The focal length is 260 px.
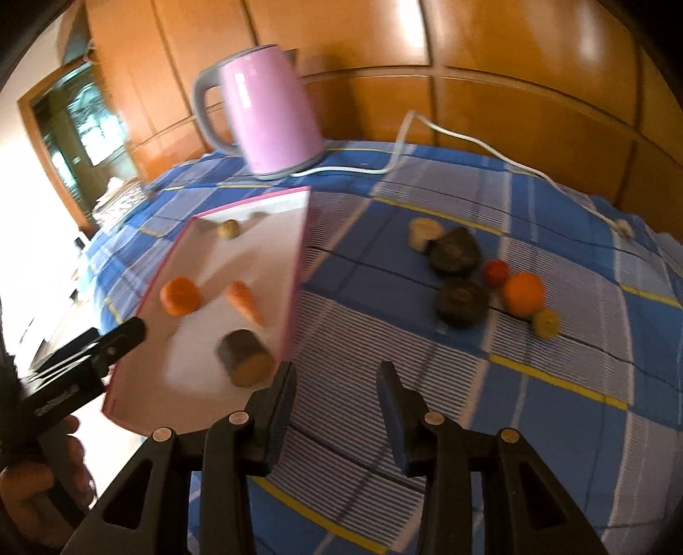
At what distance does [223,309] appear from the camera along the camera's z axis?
0.241 metres

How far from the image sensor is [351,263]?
251mm

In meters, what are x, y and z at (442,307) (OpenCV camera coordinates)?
(0.080, 0.007, 0.187)

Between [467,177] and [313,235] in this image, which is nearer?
[313,235]

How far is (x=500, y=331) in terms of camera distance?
0.181 m

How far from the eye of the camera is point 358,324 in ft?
0.682

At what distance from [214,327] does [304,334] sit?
0.301ft

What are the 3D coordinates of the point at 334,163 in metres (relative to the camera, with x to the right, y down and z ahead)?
(-0.002, -0.228, 0.405)

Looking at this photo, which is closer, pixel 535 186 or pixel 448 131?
pixel 535 186

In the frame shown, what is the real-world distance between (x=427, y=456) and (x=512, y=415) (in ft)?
0.423

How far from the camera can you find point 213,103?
0.560 metres

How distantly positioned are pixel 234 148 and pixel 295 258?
32.5 centimetres

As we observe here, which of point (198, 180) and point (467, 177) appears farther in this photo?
point (198, 180)

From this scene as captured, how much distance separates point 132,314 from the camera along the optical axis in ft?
0.892

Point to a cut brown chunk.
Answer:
(245,357)

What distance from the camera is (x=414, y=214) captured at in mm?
284

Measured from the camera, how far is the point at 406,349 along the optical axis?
18.8cm
